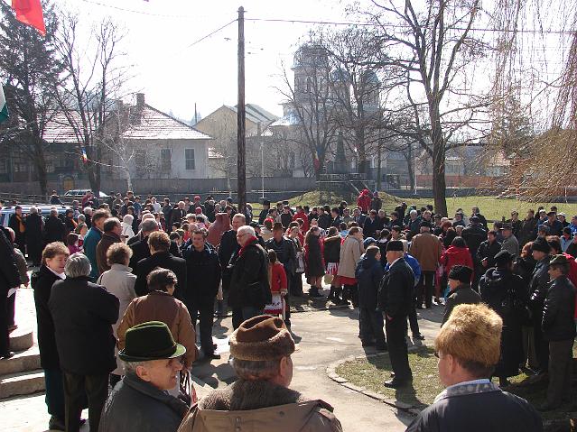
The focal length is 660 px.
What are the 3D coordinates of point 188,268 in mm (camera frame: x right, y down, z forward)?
(-1423, 743, 9343)

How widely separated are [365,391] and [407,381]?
0.56m

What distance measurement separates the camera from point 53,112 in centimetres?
4102

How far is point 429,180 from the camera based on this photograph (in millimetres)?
66135

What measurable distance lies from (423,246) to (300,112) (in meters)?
43.8

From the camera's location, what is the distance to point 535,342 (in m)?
8.92

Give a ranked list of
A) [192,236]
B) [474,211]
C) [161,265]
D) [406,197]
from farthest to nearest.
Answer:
[406,197]
[474,211]
[192,236]
[161,265]

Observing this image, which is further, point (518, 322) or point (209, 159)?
point (209, 159)

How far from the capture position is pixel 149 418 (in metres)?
3.39

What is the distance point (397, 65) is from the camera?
69.5 ft

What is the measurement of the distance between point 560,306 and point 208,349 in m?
4.85

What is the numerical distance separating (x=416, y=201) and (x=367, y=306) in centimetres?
3626

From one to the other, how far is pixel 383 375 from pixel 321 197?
3463 cm

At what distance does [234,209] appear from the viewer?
2067cm

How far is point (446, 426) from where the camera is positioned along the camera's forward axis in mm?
2983

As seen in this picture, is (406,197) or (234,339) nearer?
(234,339)

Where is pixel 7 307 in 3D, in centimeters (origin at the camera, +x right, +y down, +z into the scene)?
(-346, 113, 810)

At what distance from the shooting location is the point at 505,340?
8.18 meters

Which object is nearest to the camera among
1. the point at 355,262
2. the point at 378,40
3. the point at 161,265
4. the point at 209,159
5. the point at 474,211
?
the point at 161,265

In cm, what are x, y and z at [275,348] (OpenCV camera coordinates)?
(-6, 58, 289)

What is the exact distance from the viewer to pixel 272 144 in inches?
2783

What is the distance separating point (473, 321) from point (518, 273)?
6787mm

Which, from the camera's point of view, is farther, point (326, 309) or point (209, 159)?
point (209, 159)
